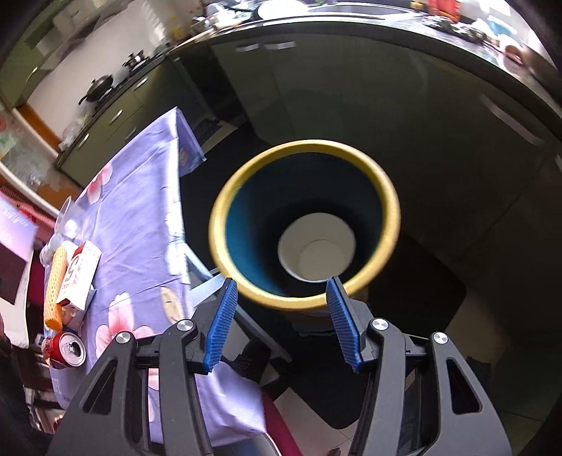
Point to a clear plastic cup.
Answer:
(65,214)

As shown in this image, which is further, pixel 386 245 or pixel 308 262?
pixel 308 262

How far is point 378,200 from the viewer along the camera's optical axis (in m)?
0.25

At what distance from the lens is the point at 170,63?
1.19 metres

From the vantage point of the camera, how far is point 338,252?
38.6cm

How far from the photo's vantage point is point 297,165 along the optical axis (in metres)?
0.32

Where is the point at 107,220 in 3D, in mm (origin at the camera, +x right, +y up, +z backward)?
(-323, 21, -314)

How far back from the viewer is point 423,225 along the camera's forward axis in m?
0.64

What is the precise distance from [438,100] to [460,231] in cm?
40.1

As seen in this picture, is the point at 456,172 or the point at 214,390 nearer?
the point at 214,390

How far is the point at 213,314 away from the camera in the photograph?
0.283 ft

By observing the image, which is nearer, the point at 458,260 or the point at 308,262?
the point at 308,262

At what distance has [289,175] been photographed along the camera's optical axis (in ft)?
1.11

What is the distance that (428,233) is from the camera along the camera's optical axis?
64.8cm

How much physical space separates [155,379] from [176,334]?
18.1 centimetres

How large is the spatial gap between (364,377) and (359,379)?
0.02 meters

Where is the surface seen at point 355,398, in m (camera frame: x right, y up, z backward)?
(0.290, -0.635, -0.604)

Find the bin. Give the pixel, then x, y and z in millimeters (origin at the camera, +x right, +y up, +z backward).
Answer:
[306,224], at (51, 14, -407)

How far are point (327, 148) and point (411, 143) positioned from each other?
31.6cm
